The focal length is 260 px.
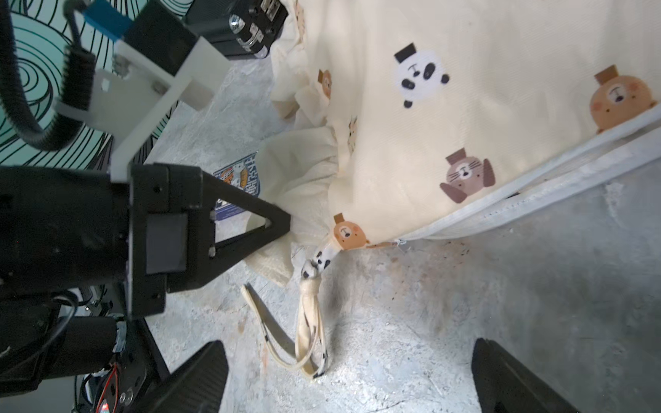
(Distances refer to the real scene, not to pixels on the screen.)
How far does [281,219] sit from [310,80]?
0.507 feet

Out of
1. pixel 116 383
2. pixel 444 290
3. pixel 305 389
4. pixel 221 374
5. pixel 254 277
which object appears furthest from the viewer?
pixel 116 383

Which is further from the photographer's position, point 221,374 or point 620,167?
point 620,167

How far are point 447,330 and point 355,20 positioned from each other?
0.688ft

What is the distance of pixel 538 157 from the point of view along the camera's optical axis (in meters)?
0.132

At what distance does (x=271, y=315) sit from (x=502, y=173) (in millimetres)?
216

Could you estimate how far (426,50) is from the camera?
0.149 metres

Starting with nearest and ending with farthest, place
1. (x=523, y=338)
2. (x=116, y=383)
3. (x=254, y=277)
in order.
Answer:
(x=523, y=338)
(x=254, y=277)
(x=116, y=383)

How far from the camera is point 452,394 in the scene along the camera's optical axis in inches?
6.31

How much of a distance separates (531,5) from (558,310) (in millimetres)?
161

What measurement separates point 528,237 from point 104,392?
0.470 meters

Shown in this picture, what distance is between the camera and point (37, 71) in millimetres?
455

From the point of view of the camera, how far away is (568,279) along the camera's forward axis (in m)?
0.150

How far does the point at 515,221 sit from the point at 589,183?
0.143 ft

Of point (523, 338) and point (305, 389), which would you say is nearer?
point (523, 338)

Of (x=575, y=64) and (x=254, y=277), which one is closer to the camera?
(x=575, y=64)

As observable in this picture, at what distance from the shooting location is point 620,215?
14.8 centimetres

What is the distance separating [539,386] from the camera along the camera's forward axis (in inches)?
2.67

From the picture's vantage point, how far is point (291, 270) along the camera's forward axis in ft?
0.692

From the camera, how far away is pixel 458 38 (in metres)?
0.143

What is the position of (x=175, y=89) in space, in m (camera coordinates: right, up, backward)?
(-0.085, 0.060, -0.144)

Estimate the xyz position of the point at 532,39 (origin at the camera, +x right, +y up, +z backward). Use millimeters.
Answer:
(107, 82, -133)

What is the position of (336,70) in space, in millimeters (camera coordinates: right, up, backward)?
(5, 103, -211)
